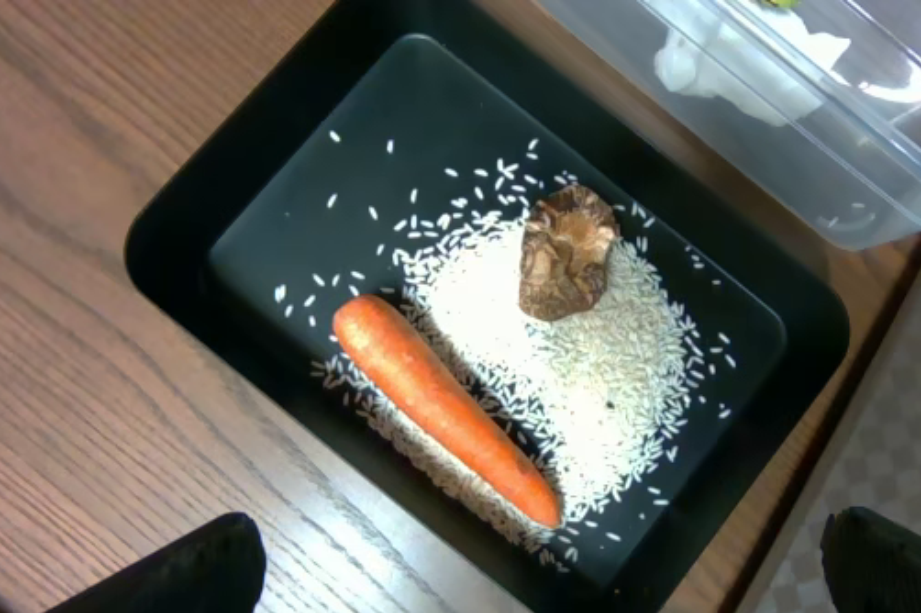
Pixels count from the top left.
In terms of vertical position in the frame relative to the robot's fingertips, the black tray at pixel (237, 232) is further up.
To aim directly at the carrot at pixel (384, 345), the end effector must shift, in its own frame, down.
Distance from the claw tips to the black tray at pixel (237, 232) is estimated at 252mm.
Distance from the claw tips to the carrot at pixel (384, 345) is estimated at 174mm.
